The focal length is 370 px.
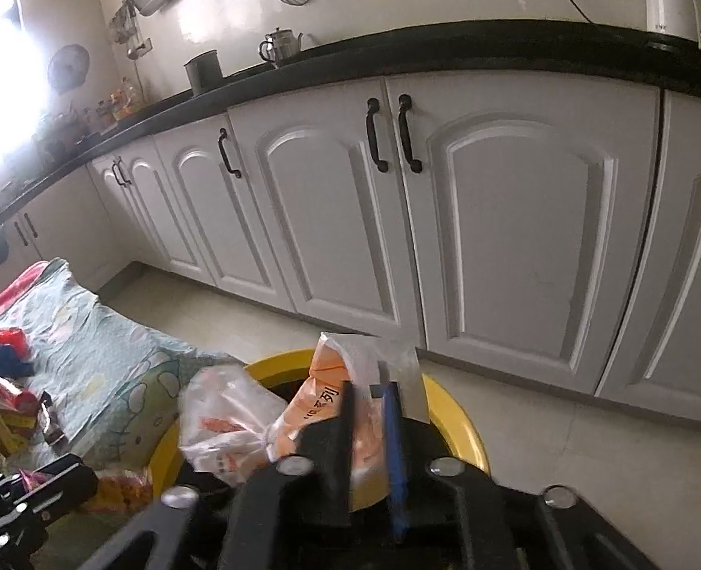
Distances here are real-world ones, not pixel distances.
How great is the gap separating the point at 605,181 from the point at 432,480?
0.489m

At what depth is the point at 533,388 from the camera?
752mm

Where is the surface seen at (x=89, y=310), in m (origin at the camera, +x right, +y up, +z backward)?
(-0.332, -0.027, -0.385)

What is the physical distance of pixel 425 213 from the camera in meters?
0.607

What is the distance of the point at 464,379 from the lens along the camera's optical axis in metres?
0.829

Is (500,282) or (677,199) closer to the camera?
(677,199)

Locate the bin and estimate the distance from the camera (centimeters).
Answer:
(463, 438), 22.8 centimeters

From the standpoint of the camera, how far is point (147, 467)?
25.6 centimetres

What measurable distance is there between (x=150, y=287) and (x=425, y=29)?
1.565m

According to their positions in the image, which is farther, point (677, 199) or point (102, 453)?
point (677, 199)

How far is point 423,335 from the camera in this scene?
0.809 m

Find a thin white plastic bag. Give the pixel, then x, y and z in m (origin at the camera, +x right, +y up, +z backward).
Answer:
(233, 425), at (-0.060, -0.070, -0.171)

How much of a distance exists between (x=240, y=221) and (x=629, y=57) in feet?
2.967

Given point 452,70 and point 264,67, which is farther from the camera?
point 264,67

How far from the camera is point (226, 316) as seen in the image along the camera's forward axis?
128.2cm

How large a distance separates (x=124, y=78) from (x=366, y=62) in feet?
6.790

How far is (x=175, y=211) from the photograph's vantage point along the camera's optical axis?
1123 mm

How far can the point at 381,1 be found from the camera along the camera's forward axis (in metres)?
0.871

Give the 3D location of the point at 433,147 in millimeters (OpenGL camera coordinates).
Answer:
(123, 209, -524)
